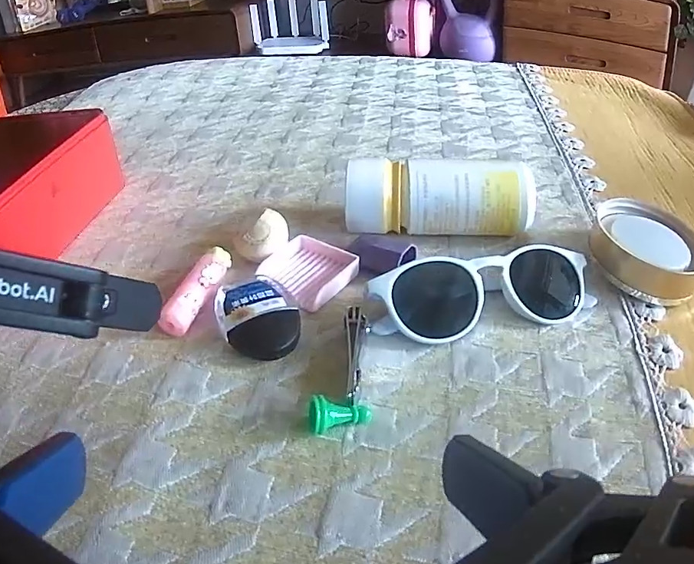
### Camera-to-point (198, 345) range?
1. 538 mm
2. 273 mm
2. 273 mm

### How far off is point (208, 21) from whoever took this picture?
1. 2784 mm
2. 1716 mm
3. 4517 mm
2. 1716 mm

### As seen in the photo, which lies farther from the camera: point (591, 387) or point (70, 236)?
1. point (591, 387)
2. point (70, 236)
2. point (70, 236)

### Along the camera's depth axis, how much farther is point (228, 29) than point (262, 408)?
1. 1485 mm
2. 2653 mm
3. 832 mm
1. 1485 mm

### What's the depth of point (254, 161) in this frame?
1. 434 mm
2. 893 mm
1. 434 mm

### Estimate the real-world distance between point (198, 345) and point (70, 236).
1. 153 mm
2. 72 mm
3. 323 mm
1. 153 mm

